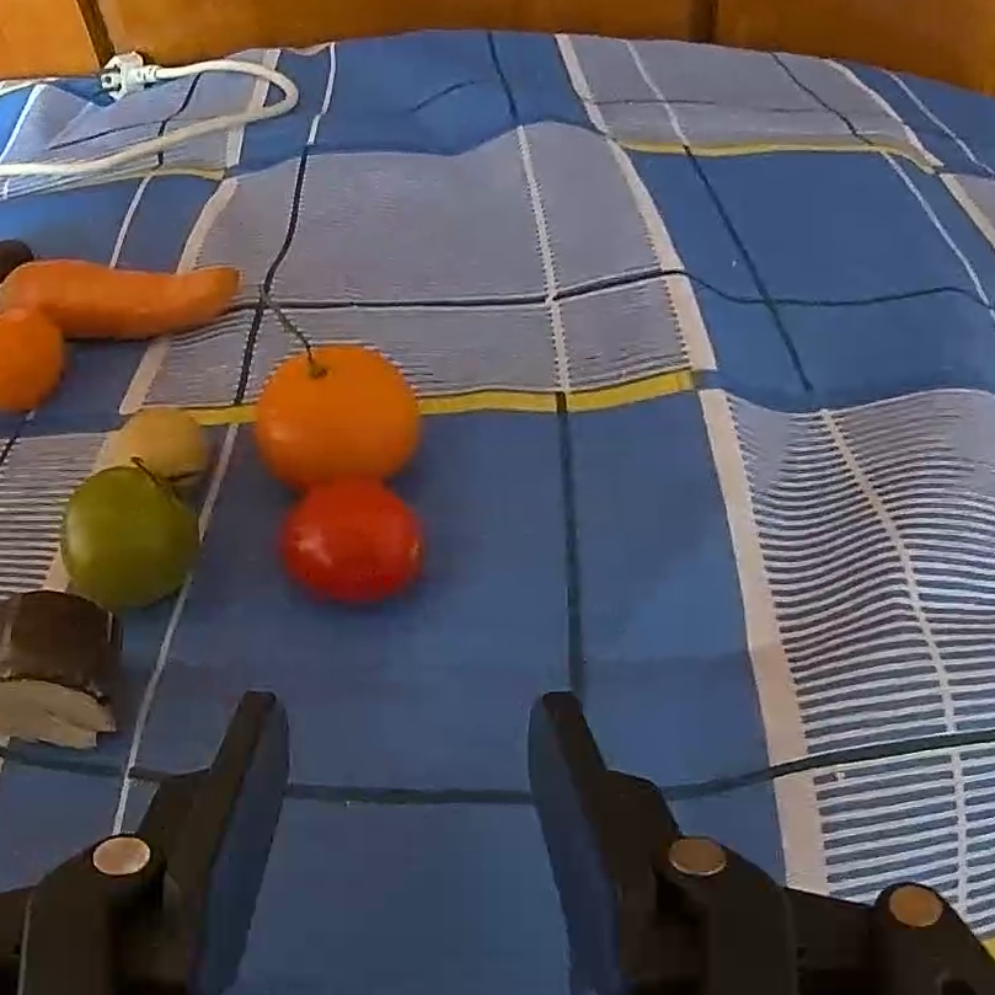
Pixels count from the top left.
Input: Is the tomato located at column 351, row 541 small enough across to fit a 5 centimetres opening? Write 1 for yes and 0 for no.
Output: 1
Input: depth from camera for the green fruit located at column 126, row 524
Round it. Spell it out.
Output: Sixteen centimetres
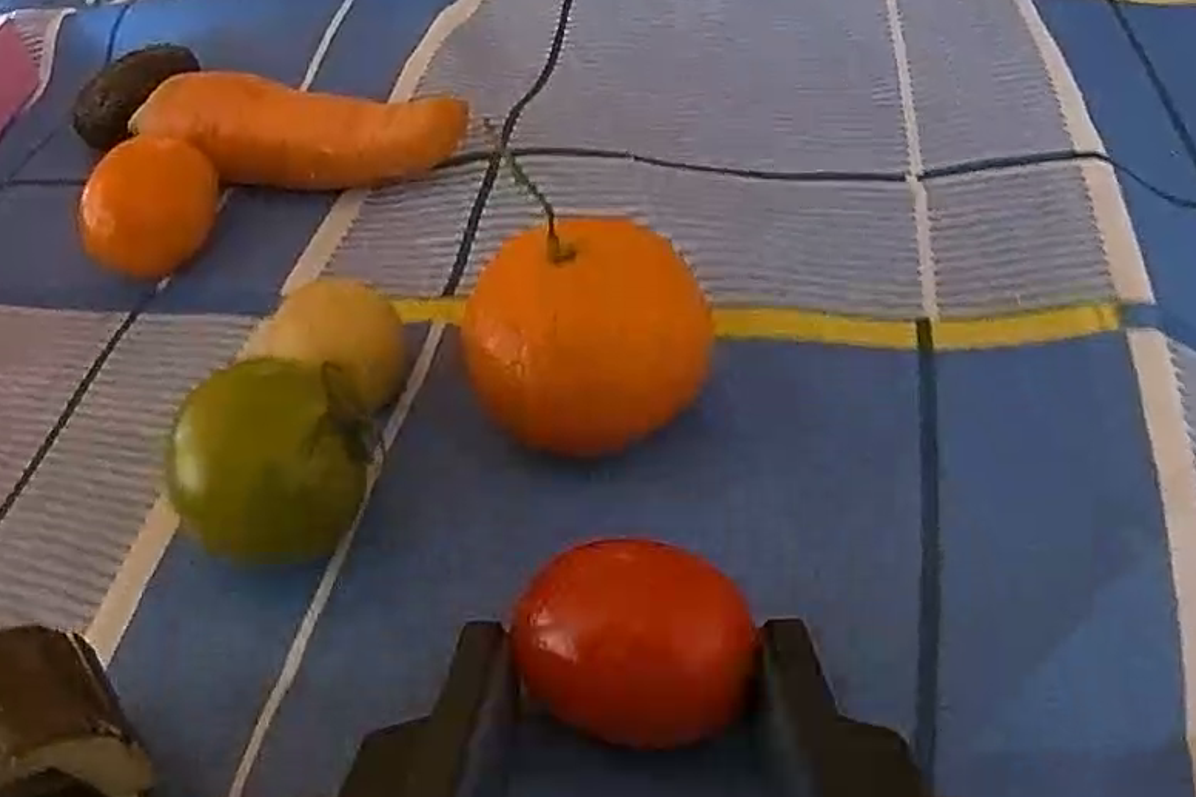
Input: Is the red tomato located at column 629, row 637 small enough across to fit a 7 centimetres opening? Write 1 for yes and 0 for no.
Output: 1
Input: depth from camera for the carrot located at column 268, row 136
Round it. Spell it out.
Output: Twenty-one centimetres
